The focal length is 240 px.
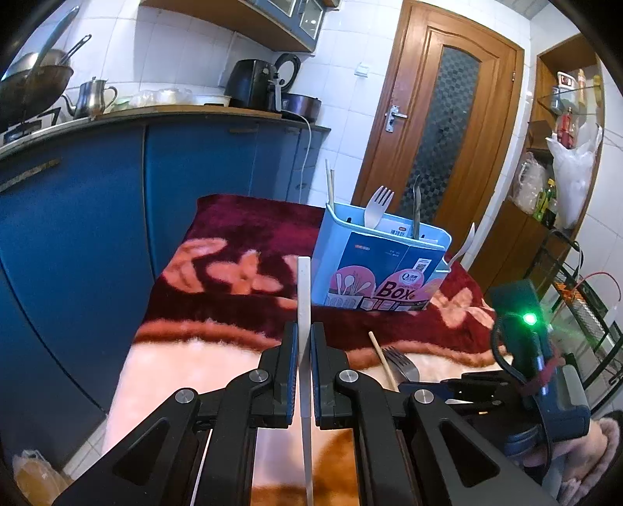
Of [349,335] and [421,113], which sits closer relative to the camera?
[349,335]

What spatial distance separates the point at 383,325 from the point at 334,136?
143.5 centimetres

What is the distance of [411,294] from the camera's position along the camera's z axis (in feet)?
0.955

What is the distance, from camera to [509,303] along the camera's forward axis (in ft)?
0.307

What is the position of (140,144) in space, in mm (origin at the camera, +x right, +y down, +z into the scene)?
(-355, -262, 374)

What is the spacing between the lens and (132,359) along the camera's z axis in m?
0.170

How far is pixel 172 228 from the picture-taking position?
0.593 metres

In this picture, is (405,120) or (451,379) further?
(405,120)

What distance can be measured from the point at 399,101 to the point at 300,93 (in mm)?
649

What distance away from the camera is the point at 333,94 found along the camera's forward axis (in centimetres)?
124.5

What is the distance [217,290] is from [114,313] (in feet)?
1.414

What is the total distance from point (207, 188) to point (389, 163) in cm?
112.0

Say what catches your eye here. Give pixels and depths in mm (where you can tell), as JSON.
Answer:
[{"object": "white chopstick", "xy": [304, 296], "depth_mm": 125}, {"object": "light-blue utensil box", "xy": [384, 261], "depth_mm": 247}, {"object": "wooden door", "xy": [440, 129], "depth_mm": 1102}, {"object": "wire rack", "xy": [584, 304]}]

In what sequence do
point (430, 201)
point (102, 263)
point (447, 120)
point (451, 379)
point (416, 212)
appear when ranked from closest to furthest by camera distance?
point (451, 379) < point (416, 212) < point (102, 263) < point (447, 120) < point (430, 201)

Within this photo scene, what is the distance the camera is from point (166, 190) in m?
0.510

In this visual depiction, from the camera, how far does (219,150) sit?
2.063ft

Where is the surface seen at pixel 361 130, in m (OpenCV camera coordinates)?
(0.346, -0.850, 1.307)

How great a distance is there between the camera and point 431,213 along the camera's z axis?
1.376 m
